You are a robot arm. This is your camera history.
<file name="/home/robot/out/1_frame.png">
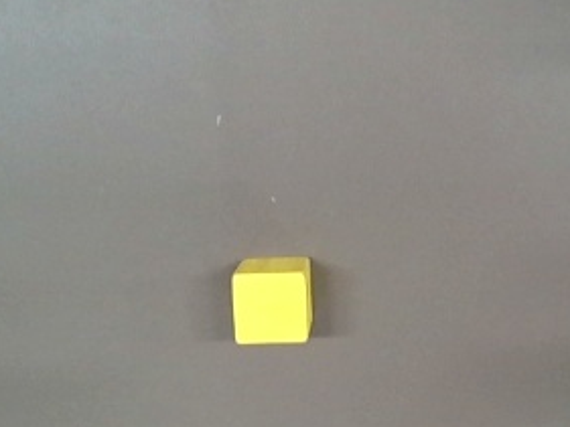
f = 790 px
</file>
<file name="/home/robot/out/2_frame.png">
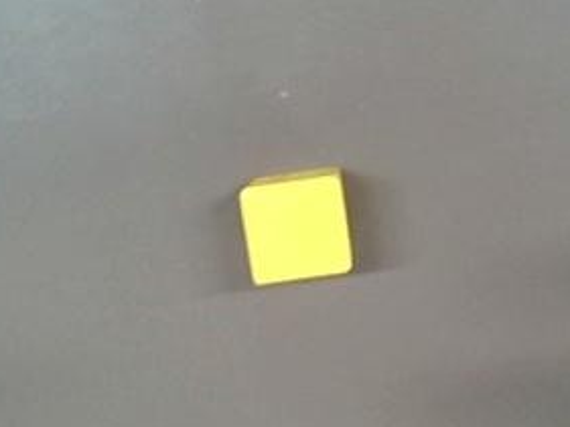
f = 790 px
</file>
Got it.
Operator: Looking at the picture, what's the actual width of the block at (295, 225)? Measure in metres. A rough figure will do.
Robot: Looks like 0.05 metres.
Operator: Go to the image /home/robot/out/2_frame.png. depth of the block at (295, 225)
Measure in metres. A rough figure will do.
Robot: It's roughly 0.39 metres from the lens.
